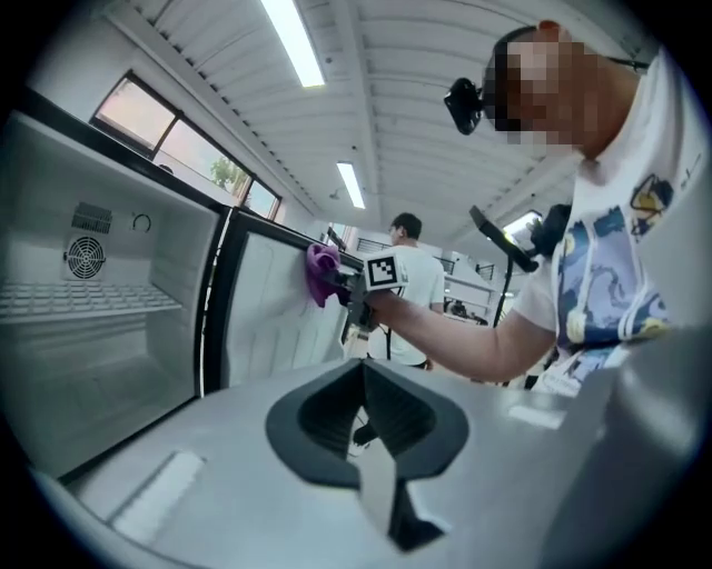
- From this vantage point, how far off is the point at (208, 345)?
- 0.24 m
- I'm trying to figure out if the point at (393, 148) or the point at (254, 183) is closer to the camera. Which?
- the point at (393, 148)
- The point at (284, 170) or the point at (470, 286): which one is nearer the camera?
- the point at (284, 170)
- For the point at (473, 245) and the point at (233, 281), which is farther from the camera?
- the point at (473, 245)
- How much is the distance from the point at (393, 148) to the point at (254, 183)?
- 2.45 m
